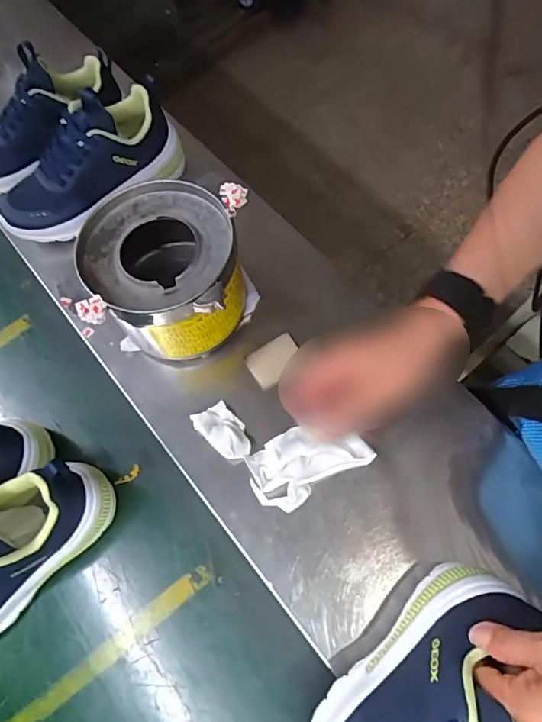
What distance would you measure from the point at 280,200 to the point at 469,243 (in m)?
1.236

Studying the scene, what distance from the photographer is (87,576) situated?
441mm

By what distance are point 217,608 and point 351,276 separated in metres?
0.970

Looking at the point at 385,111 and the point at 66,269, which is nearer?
the point at 66,269

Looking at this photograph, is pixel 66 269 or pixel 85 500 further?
pixel 66 269

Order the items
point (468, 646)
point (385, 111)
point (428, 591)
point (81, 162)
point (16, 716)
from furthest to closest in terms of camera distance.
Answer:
point (385, 111), point (81, 162), point (16, 716), point (428, 591), point (468, 646)

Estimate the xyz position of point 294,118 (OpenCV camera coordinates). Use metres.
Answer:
(0.075, -0.781, 1.480)

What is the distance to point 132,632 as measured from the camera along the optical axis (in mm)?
417

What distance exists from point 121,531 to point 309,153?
1.360 metres

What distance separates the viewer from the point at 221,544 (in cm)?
44.0

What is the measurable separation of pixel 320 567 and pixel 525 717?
18.0cm

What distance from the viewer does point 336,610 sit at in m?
0.392

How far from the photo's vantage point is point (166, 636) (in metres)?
0.413

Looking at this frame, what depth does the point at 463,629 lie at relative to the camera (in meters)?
0.317

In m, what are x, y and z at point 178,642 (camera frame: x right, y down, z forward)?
(-0.083, 0.251, 0.410)

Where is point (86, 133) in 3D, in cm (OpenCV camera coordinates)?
(-19.1, -23.6, 47.7)

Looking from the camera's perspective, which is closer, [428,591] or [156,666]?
[428,591]

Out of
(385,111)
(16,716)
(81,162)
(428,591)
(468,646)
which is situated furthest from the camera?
(385,111)

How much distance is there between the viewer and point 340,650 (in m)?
0.380

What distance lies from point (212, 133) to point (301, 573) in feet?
4.414

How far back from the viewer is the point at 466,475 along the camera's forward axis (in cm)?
54.8

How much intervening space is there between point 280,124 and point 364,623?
1.447m

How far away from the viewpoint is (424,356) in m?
0.325
